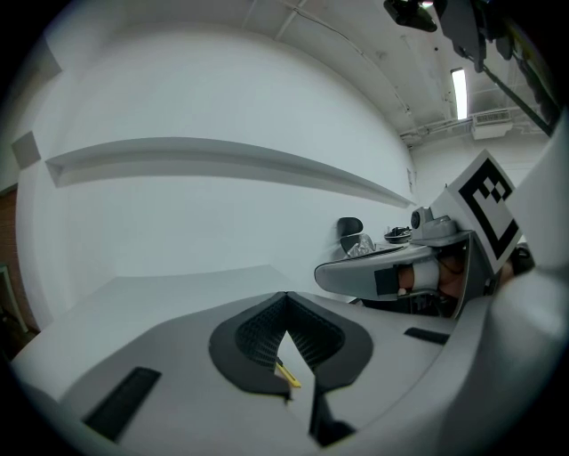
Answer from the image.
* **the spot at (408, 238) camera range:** 129.5 centimetres
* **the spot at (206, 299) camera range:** 44.6 centimetres
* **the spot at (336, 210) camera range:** 120.3 centimetres
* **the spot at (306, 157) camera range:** 85.5 centimetres
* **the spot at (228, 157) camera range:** 76.2 centimetres
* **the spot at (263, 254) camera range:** 88.4 centimetres
